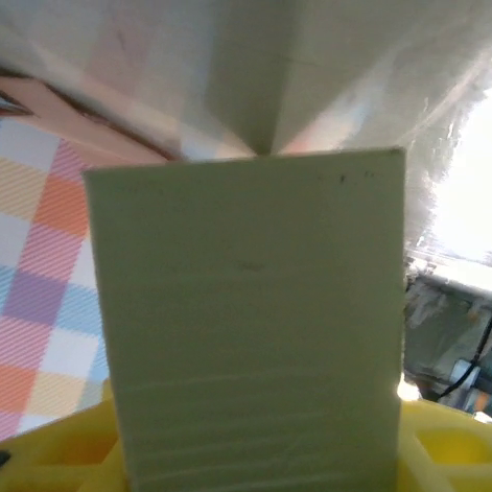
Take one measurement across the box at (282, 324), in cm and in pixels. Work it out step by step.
True span ≈ 4.1 cm
Opposite edges: (103, 324), (402, 324)
Span in pixels = 402 - 103 = 299 px
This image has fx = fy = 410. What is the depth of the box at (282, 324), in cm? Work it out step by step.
Distance from the camera = focal length · true span / span in pixels = 410 · 4.1 / 299 = 5.6 cm
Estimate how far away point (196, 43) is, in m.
0.081
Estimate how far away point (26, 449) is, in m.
0.065
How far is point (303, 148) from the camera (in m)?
0.143
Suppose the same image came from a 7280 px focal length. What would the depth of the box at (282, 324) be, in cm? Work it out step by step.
Distance from the camera = focal length · true span / span in pixels = 7280 · 4.1 / 299 = 99.8 cm
